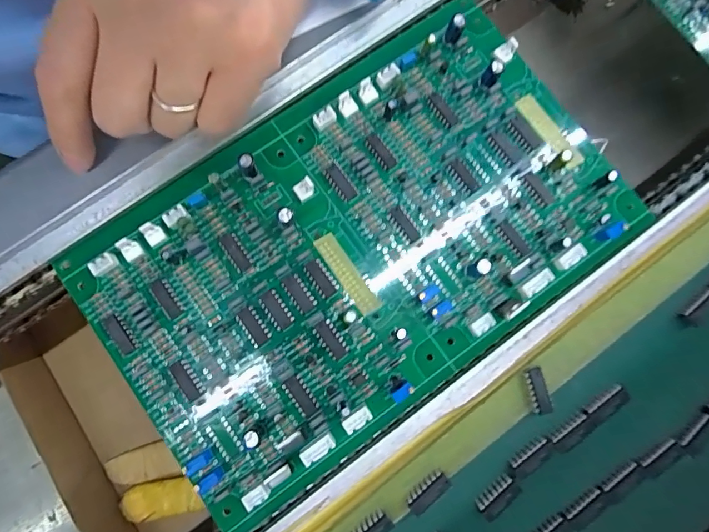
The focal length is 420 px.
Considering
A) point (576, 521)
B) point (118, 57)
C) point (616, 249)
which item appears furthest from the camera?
point (616, 249)

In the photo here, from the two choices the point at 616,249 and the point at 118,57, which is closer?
the point at 118,57

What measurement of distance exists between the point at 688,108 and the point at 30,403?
0.508 meters

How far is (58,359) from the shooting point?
281 millimetres

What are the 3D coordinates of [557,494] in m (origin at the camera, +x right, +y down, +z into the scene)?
(0.086, 0.097, 0.182)

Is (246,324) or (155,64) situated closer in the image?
(155,64)

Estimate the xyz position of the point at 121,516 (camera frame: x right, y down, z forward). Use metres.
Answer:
(-0.148, 0.159, 0.267)

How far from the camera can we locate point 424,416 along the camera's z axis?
18.6 centimetres

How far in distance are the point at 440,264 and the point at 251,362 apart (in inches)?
3.92

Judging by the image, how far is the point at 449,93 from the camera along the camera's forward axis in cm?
21.1

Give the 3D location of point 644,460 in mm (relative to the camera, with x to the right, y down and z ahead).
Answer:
(124, 83, 183)

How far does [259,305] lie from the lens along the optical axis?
193 millimetres

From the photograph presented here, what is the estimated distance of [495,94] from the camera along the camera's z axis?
21.1cm

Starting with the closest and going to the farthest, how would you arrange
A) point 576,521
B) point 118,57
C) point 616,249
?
point 118,57 → point 576,521 → point 616,249

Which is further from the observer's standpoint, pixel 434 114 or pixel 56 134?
pixel 434 114

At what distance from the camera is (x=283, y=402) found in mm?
189

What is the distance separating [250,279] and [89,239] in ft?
0.259

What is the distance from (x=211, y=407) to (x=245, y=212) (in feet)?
0.296

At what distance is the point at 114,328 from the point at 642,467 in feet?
0.777

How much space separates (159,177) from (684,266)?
24.6 cm

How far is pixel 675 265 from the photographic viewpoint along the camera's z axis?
19.3 centimetres

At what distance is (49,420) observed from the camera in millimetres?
264

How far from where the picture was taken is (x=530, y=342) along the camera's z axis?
7.48 inches
